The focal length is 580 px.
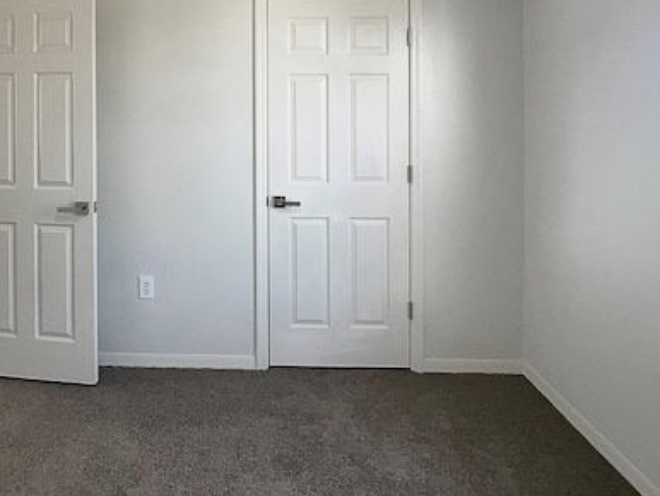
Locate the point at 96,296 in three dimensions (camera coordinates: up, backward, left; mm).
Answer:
(-258, -2951, 1229)

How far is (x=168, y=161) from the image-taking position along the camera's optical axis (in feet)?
9.91

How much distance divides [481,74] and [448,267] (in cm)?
104

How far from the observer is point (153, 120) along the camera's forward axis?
2.98 metres

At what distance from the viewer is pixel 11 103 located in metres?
2.70

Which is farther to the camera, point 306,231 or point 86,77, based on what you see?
point 306,231

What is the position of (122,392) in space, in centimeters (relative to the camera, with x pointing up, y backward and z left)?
(-72, -287, 104)

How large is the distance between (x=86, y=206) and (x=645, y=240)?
2.41m

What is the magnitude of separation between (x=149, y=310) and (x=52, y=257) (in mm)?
608

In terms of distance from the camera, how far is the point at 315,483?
2262 mm

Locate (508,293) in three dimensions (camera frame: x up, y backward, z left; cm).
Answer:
(-22, -331, -93)

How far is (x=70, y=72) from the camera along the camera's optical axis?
2.68 meters

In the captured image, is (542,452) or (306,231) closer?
(542,452)

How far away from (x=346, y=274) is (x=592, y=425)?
4.15 feet

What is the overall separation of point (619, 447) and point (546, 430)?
326 millimetres

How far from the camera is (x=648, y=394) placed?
232 centimetres

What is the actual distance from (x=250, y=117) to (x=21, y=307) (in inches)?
61.5

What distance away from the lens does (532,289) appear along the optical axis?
3.21 m

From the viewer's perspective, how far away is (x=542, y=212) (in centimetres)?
307

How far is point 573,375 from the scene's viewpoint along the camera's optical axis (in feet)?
9.36
